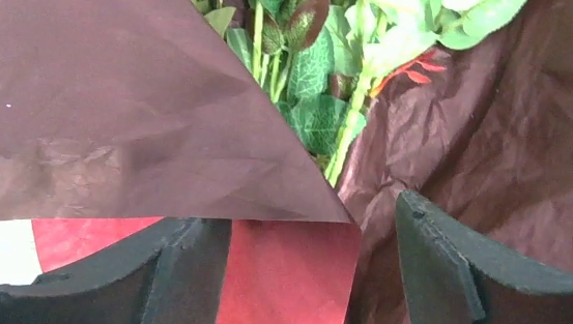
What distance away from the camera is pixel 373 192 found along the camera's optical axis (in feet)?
0.90

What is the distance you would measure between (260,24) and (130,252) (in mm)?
145

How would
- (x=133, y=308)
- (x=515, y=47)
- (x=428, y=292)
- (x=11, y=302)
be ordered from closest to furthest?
(x=11, y=302)
(x=133, y=308)
(x=428, y=292)
(x=515, y=47)

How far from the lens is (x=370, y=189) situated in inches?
10.83

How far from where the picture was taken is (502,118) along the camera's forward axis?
26.0 cm

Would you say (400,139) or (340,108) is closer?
(340,108)

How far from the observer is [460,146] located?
273 millimetres

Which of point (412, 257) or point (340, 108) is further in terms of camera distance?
point (340, 108)

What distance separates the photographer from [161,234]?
10.4 centimetres

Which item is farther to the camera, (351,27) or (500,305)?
(351,27)

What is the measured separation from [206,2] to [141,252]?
15.8 cm

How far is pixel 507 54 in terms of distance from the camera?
262mm

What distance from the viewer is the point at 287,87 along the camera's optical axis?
216 millimetres

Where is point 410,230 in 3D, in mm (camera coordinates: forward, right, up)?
(120, 34, -18)

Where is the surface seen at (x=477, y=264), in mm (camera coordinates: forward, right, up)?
(78, 34, -18)

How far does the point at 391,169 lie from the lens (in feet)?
0.90

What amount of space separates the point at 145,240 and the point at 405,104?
0.21m

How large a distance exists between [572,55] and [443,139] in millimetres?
85

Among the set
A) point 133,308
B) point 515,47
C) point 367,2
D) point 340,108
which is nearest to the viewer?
point 133,308

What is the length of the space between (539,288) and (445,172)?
0.22 meters

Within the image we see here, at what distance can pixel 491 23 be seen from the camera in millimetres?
232

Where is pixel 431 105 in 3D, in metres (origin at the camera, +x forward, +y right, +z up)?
(0.274, 0.091, 0.036)

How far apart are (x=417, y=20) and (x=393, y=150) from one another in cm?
8.9
